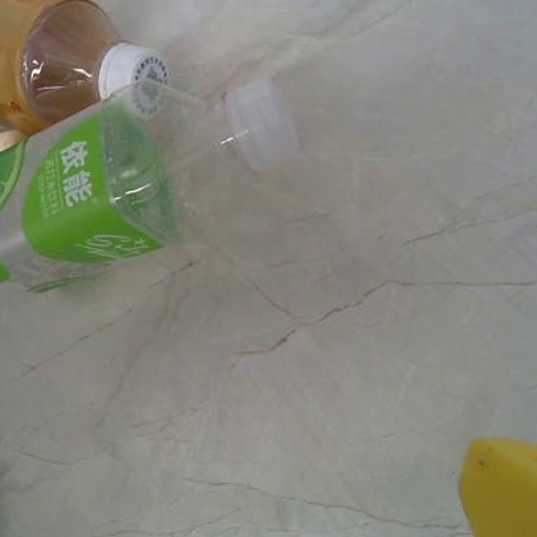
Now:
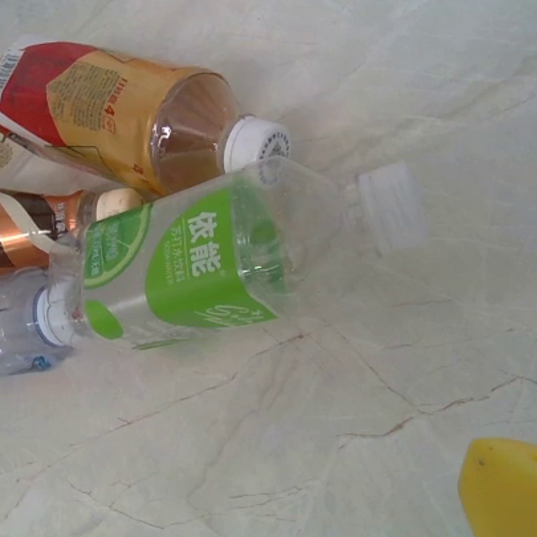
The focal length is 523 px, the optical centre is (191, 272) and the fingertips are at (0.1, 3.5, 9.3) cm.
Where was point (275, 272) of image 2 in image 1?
[146, 195]
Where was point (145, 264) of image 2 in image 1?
[20, 200]
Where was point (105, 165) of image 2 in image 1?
out of view
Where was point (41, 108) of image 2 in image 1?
out of view
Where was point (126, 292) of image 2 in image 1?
[5, 231]
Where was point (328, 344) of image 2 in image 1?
[216, 269]
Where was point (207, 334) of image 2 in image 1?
[99, 270]
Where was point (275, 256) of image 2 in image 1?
[145, 179]
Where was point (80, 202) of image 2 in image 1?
out of view
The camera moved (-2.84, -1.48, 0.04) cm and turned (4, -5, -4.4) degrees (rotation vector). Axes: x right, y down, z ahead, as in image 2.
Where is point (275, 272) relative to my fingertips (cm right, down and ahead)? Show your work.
Match in image 1: (146, 195)
Lens distortion: small
With the camera's turn undone = (146, 195) rotated by (-4, 5, 4.4) degrees = (196, 231)
Shift in x = 196 - 275 = -79 px
Pixels from centre = 196 - 191 = 5 px
Depth = (focal length * move right - pixels from centre * move ahead) / shift = (523 * (-2.84) - 5 * 0.04) / (-79) = (-1485.32 - 0.2) / (-79) = -1485.52 / (-79) = 18.8 cm
Right of the camera = (x - centre x) * depth / focal length = (275 - 191) * 18.8 / 523 = 3.0 cm
Down from the camera = (y - centre y) * depth / focal length = (272 - 272) * 18.8 / 523 = 0.0 cm
Offset = (right, down, depth) - fingertips = (3.0, 0.0, 18.8) - (0.1, 3.5, 9.3) = (2.9, -3.5, 9.5) cm
Would closing now pinch that exact spot? no
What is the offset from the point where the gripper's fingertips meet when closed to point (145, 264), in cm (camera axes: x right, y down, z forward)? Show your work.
Match in image 1: (20, 200)
Lens distortion: small
With the camera's turn undone = (20, 200) rotated by (-4, 5, 4.4) degrees = (75, 227)
Shift in x = 75 - 145 = -70 px
Pixels from centre = 75 - 191 = -116 px
Depth = (focal length * move right - pixels from centre * move ahead) / shift = (523 * (-2.84) - (-116) * 0.04) / (-70) = (-1485.32 - (-4.64)) / (-70) = -1480.68 / (-70) = 21.2 cm
Right of the camera = (x - centre x) * depth / focal length = (145 - 191) * 21.2 / 523 = -1.9 cm
Down from the camera = (y - centre y) * depth / focal length = (264 - 272) * 21.2 / 523 = -0.3 cm
Offset = (right, down, depth) - fingertips = (-1.9, -0.3, 21.2) - (0.1, 3.5, 9.3) = (-2.0, -3.8, 11.9) cm
Would closing now pinch that exact spot? no
